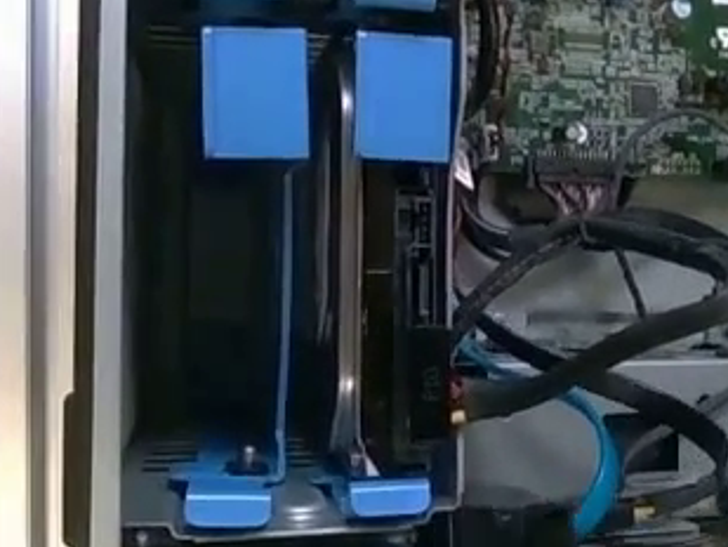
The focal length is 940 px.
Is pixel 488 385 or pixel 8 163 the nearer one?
pixel 488 385

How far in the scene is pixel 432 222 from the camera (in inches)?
7.74

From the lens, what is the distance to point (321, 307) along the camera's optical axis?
8.28 inches

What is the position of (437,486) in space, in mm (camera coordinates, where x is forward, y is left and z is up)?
(195, -16, -45)

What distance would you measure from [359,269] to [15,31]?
0.202m

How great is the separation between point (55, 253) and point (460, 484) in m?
0.195

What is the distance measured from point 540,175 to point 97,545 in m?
0.214

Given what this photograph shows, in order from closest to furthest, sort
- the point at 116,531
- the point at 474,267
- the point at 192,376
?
the point at 116,531 → the point at 192,376 → the point at 474,267

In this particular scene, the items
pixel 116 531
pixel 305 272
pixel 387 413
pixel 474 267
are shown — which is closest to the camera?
pixel 116 531

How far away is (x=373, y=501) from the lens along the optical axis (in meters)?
0.185

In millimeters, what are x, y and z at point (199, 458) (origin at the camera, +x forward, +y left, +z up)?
(226, 39, -44)

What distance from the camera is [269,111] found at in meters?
0.187

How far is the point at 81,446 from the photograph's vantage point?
0.171 meters

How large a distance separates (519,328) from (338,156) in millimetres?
166

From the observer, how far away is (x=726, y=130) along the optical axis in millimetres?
342

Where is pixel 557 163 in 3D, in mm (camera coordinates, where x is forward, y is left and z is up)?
(334, -70, 40)

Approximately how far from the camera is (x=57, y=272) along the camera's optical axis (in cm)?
33.3

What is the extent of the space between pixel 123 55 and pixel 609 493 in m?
0.130

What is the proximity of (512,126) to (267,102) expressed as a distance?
167 millimetres

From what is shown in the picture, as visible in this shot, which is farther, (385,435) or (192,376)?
(192,376)

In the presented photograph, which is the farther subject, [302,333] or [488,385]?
[302,333]

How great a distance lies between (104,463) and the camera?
17.1 centimetres

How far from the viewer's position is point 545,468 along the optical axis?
0.837ft
